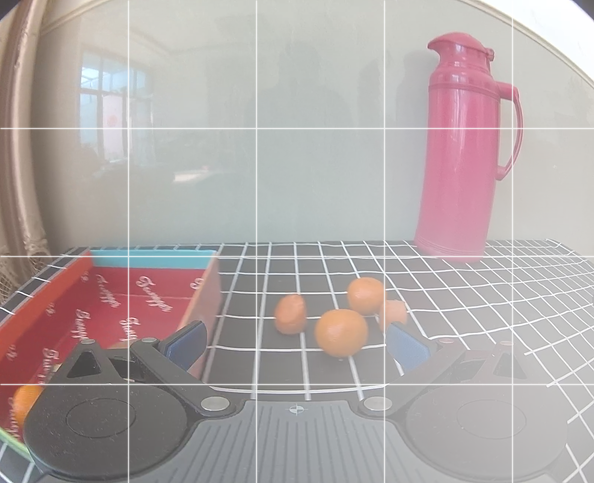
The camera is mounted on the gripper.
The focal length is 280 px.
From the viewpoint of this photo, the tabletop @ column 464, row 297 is 30.0 cm away.
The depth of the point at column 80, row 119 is 37.3 cm.
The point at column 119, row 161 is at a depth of 41.9 cm.
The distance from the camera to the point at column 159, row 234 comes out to 47.8 cm.
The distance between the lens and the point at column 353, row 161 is 44.9 cm.
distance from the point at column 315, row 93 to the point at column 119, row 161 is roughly 37.4 cm
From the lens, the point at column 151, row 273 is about 27.8 cm away.
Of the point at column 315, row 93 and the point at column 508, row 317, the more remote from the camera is the point at column 315, row 93.
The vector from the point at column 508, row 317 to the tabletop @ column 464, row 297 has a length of 6.6 cm.
